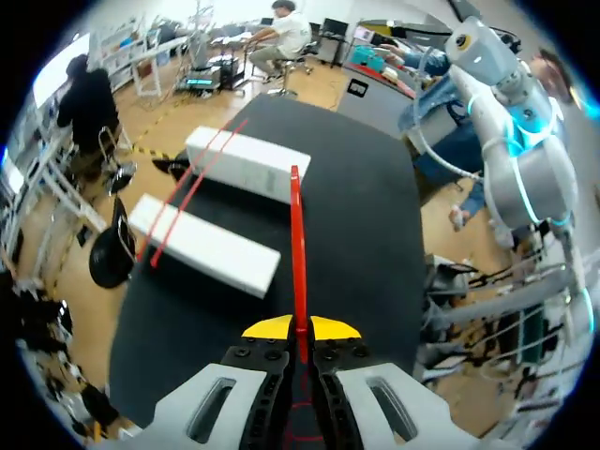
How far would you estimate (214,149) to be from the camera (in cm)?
35.2

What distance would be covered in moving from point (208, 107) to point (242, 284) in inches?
91.70

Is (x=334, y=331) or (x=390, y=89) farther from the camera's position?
(x=390, y=89)

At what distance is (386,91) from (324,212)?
5.025 ft

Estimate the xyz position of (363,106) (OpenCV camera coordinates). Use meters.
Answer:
(0.528, -1.128, 1.474)

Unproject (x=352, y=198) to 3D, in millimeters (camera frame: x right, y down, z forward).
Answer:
(131, -90, 520)

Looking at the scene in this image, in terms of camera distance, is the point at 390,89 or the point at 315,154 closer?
the point at 315,154

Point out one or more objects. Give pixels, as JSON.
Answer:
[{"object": "red tape", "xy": [298, 235]}]

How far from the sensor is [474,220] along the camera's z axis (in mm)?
2061

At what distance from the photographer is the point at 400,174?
2.071 feet

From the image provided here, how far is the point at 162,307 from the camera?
291mm

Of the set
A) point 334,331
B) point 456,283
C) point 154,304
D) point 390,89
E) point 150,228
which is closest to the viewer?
point 334,331

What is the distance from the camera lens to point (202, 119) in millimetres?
1635

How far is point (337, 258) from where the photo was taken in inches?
17.00

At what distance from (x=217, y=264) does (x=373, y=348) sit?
355 millimetres

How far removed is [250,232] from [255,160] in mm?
148

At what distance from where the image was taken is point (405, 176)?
634mm

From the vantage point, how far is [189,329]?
292 millimetres
